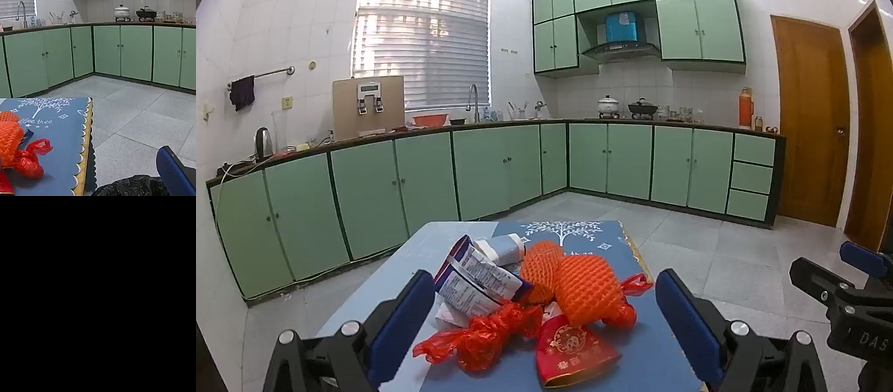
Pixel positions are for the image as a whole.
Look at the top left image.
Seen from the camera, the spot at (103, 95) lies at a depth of 214.5 cm.
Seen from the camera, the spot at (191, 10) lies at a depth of 220.5 cm.
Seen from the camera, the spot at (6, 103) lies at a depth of 68.0 cm.
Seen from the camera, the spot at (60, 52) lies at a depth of 232.7 cm.
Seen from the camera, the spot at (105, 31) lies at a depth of 257.9 cm.
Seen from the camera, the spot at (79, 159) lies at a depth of 40.6 cm.
